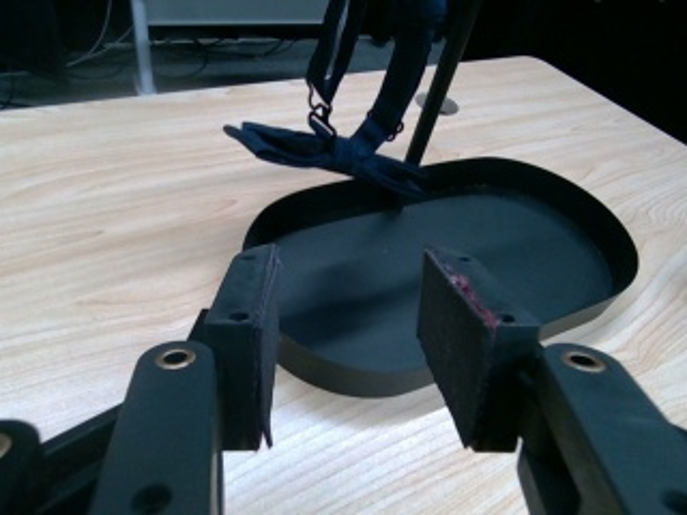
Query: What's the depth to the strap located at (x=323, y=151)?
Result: Looks like 9.2 in.
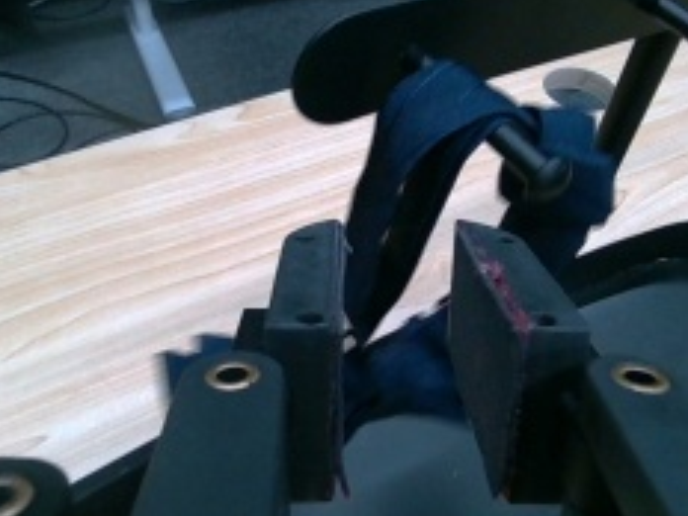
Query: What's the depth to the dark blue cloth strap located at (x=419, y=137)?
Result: Looks like 4.5 in.
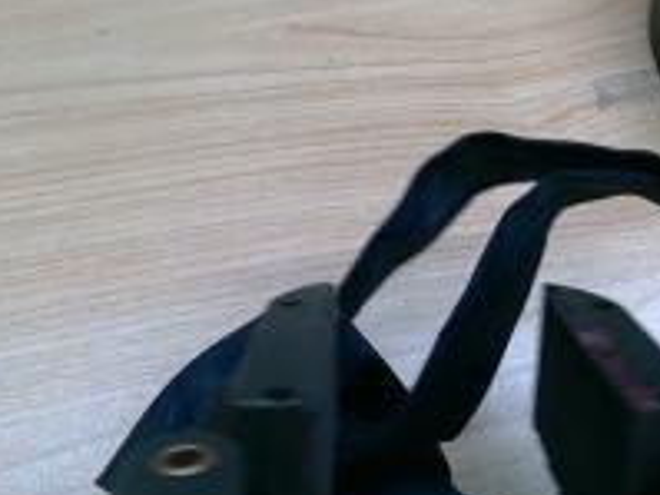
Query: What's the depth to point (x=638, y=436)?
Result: Looks like 2.7 in.
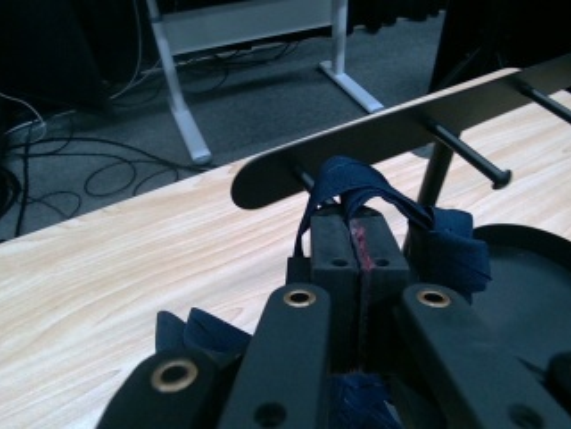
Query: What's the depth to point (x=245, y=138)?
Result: Looks like 58.6 in.
